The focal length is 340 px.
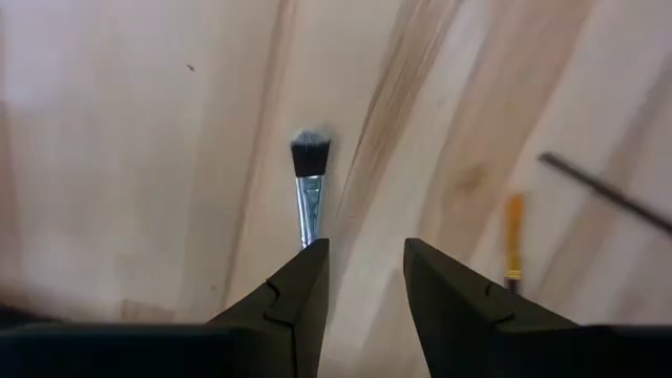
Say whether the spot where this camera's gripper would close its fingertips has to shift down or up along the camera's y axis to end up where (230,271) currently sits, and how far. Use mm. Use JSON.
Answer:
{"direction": "down", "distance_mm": 33}

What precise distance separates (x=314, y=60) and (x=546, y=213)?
6.17 inches

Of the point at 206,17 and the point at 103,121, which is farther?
the point at 103,121

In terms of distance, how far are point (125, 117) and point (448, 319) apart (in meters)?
0.200

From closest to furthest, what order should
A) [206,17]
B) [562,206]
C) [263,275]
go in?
1. [206,17]
2. [562,206]
3. [263,275]

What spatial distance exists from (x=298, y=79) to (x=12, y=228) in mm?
217

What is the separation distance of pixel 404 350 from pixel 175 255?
0.169 m

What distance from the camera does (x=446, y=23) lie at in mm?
165

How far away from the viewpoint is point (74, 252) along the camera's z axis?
227 millimetres

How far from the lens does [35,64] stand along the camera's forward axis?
0.607 ft

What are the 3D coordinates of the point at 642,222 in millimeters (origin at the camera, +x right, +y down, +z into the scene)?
(174, 17, 193)

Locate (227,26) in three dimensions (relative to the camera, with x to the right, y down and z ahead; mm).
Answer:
(-57, -84, 172)

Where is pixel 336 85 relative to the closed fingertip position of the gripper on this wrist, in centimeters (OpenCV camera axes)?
(-1.1, -7.5, 6.9)

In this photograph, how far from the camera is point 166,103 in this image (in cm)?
18.8

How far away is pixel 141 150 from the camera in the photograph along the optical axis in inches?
7.81

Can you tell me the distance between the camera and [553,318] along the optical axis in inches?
2.37

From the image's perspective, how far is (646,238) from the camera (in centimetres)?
19.7

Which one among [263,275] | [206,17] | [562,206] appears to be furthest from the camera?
[263,275]

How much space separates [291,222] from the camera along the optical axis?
0.683 feet

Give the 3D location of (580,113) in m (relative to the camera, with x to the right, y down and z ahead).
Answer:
(0.125, -0.041, 0.175)

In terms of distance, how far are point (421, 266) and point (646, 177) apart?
0.177m

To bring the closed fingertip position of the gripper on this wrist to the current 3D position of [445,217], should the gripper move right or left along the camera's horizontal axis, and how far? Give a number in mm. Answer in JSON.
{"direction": "right", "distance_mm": 53}

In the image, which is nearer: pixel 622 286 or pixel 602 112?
pixel 602 112

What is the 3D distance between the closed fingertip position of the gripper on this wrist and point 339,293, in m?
0.125

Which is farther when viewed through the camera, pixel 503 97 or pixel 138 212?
pixel 138 212

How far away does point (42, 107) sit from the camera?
0.193 meters

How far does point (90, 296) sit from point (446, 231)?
249mm
